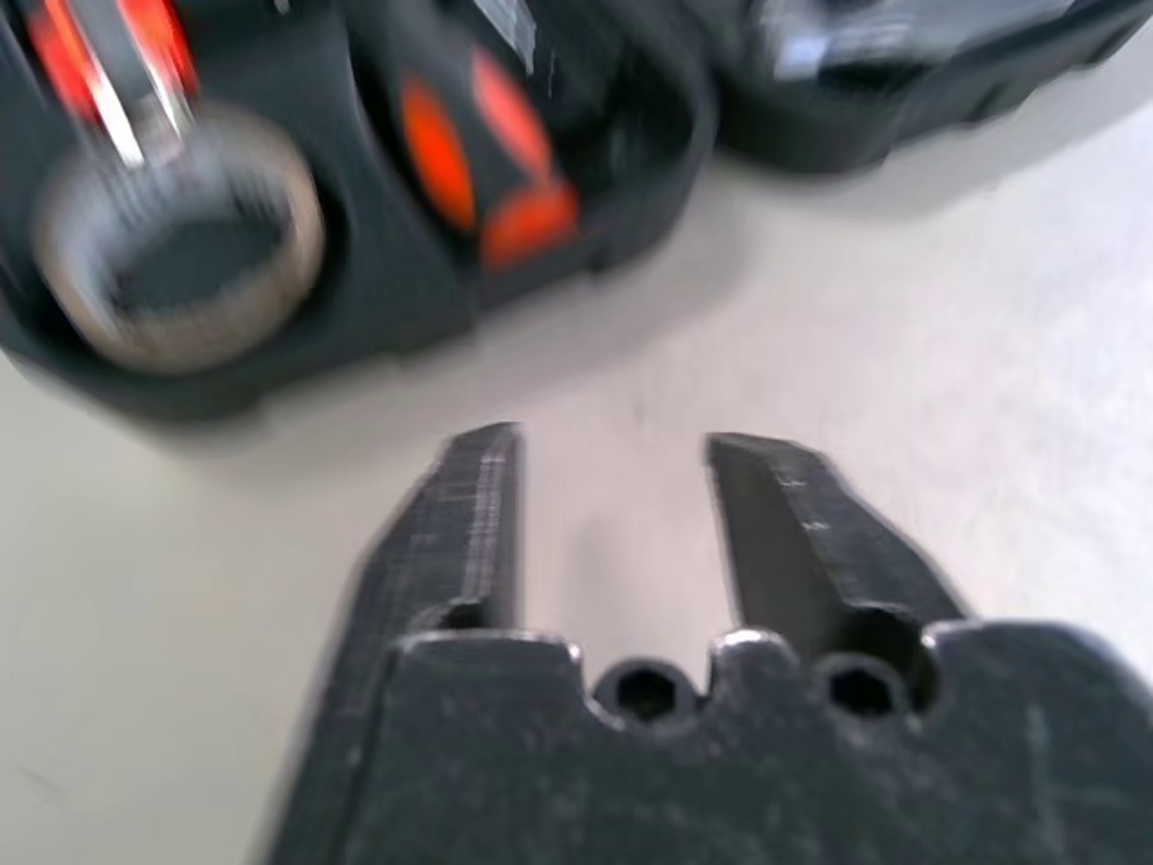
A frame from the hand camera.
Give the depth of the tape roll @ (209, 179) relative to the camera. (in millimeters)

Maybe 144 mm.

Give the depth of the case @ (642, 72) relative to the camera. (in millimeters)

Maybe 158 mm.

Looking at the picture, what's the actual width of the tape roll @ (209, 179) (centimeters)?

5.1 cm or so.

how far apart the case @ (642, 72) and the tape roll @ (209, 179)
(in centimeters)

~9.5 cm

